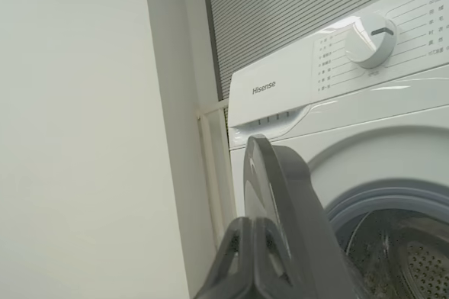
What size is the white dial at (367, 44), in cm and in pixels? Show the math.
Real size ~ 5.5 cm
Opposite edges: (357, 63), (383, 16)
Size in pixels = sqrt((383 - 357)**2 + (63 - 16)**2) = 54 px
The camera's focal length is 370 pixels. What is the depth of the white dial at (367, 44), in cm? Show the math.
Depth = focal length * real size / size in pixels = 370 * 5.5 / 54 = 37.7 cm
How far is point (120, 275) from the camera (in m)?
1.690
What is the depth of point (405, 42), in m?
0.383
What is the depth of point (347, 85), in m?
0.443
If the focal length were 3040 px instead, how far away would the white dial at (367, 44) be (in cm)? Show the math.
Depth = focal length * real size / size in pixels = 3040 * 5.5 / 54 = 309.6 cm
